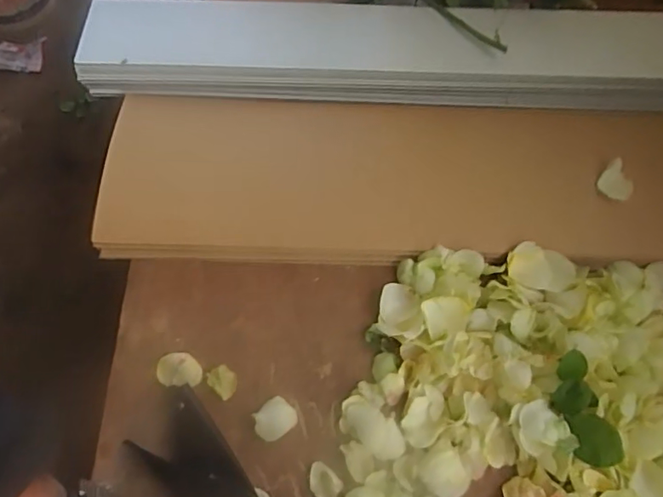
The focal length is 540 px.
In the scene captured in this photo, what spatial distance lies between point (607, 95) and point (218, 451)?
0.62 m

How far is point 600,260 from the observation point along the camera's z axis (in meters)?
0.59

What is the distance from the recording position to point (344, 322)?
0.57 meters

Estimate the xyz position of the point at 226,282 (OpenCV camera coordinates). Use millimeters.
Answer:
(-111, 37, 570)

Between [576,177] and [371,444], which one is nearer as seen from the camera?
[371,444]

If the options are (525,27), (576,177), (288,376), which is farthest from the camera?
(525,27)

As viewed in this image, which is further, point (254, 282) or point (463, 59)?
point (463, 59)

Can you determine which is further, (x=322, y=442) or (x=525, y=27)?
(x=525, y=27)

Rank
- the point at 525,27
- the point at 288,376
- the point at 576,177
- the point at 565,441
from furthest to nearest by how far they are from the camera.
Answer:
1. the point at 525,27
2. the point at 576,177
3. the point at 288,376
4. the point at 565,441

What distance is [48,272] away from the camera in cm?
129.7

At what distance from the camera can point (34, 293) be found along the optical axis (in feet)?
4.15

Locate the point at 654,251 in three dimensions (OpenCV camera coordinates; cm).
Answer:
(34.6, 0.3, 58.3)

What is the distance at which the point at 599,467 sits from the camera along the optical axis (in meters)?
0.47

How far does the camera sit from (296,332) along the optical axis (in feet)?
1.84

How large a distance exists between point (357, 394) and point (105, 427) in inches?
9.45

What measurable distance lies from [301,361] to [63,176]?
1.16 metres

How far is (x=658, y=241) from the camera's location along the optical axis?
583 millimetres

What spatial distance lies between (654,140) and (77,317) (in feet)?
3.87

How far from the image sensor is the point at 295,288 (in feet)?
1.90

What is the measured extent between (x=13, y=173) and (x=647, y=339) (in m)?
1.48

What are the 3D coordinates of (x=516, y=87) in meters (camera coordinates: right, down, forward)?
(0.230, -0.201, 0.675)

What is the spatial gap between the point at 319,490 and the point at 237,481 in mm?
75

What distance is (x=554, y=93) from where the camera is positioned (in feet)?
2.22
